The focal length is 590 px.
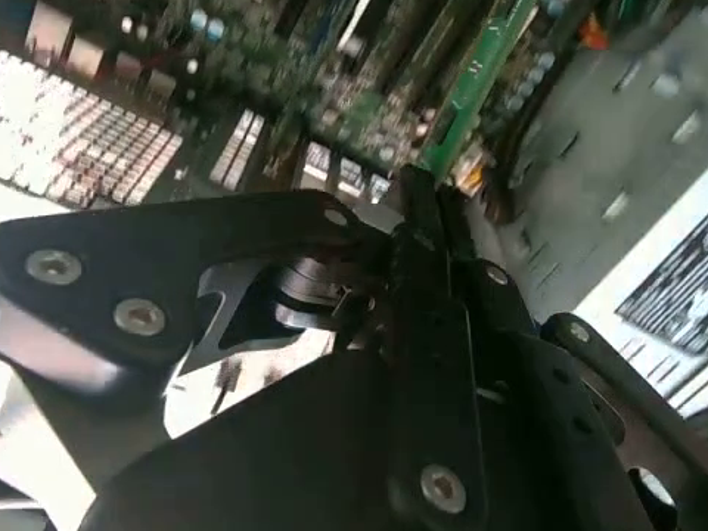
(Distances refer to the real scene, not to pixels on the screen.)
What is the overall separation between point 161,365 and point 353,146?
283 millimetres

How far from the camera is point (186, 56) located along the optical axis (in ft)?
1.03

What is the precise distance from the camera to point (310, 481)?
2.73 inches

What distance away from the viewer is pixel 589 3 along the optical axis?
0.27 metres

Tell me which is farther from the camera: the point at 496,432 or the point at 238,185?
the point at 238,185

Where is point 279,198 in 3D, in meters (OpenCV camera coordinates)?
(-0.014, -0.013, 0.113)

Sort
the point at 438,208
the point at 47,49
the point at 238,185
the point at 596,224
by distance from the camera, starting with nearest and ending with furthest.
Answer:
the point at 438,208, the point at 596,224, the point at 238,185, the point at 47,49

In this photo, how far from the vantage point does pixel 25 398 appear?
0.240ft

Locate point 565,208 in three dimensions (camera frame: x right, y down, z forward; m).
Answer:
(0.096, -0.026, 0.258)

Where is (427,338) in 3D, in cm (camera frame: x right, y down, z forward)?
(1.1, 1.1, 9.0)

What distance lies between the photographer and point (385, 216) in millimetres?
137

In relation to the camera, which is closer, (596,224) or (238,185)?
(596,224)

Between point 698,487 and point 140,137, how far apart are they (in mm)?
268

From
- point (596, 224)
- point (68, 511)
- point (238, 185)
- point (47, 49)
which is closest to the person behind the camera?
point (68, 511)

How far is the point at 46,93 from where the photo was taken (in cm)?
27.2

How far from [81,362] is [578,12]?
286 millimetres

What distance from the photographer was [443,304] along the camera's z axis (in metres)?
0.10

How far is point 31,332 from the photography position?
71mm

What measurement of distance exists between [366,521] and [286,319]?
51 millimetres

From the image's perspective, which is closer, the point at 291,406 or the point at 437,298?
the point at 291,406

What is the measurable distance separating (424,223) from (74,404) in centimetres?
8.2

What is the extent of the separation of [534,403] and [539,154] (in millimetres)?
238

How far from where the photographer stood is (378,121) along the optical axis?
0.33m
